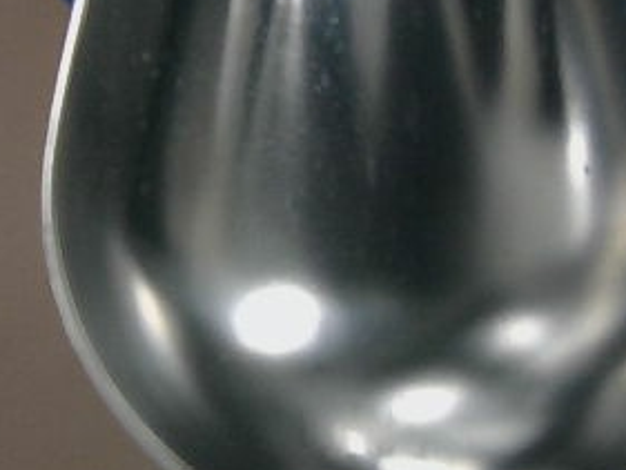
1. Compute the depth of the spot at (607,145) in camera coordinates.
15.3cm
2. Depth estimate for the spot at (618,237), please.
15.0cm
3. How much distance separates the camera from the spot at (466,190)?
15.4cm
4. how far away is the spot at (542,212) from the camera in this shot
15.2cm
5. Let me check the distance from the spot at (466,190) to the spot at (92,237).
5.5cm
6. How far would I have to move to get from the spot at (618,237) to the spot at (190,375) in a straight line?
6.5cm
